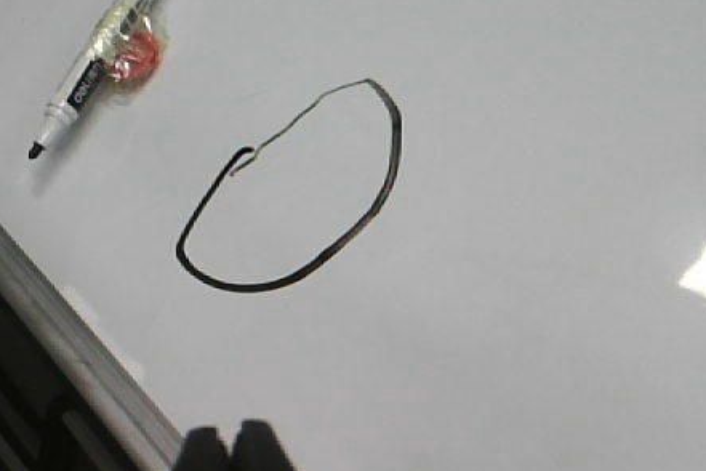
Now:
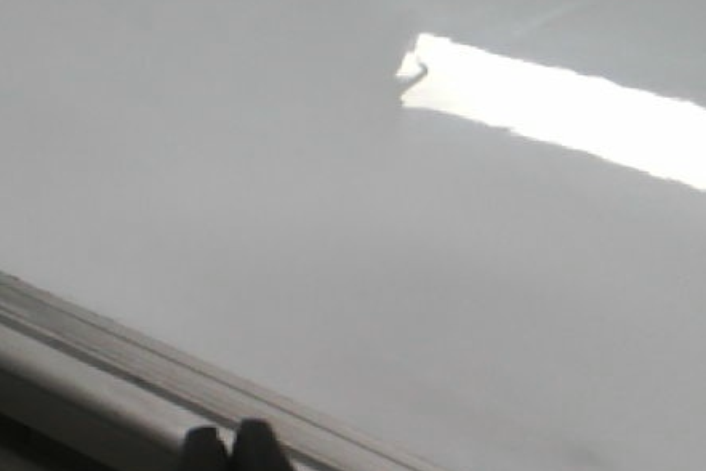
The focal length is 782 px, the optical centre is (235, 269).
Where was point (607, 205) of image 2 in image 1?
out of view
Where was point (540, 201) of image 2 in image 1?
out of view
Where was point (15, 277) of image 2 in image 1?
out of view
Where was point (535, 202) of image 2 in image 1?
out of view
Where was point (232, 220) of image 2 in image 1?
out of view
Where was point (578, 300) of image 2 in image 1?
out of view
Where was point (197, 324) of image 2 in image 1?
out of view
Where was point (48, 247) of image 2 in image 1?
out of view
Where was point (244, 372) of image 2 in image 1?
out of view
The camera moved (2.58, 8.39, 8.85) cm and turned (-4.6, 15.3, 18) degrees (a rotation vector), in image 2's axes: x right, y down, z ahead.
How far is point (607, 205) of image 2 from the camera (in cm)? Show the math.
Match in image 1: out of view, so can't triangulate
Depth by eye ~ 16.5 cm
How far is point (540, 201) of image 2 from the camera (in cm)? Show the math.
Match in image 1: out of view, so can't triangulate
Depth by eye ~ 16.8 cm
